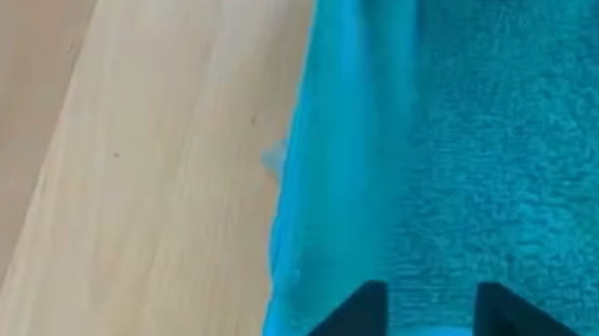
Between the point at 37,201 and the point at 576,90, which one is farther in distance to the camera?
the point at 37,201

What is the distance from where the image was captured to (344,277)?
0.169m

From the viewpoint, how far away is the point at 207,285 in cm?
18.3

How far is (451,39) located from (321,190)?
0.066 meters

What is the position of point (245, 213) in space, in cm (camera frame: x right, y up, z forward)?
(-1.7, -1.5, 18.8)

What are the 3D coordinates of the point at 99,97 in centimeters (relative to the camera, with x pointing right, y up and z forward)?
(-6.9, 2.4, 21.2)

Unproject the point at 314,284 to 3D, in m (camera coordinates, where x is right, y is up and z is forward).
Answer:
(0.005, -0.035, 0.169)

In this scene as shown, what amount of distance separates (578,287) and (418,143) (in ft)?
0.211

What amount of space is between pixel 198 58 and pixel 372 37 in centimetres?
6.3

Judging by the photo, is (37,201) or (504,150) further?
(37,201)

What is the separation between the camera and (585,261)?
154 millimetres

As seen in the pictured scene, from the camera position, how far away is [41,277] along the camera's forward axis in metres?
0.194

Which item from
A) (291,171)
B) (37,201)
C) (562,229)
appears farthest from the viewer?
(37,201)

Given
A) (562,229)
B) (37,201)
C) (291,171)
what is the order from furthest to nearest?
(37,201) → (291,171) → (562,229)

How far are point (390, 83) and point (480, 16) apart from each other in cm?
3.7

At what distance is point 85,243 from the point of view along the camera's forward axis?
195 millimetres

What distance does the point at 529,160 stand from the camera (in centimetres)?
16.7

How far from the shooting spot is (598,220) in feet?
0.513

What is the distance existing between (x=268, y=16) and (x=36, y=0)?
89 millimetres

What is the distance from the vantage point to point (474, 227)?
6.45 inches

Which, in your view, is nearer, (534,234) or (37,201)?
(534,234)

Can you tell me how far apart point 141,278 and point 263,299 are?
0.040 metres

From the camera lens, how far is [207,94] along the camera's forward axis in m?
0.204
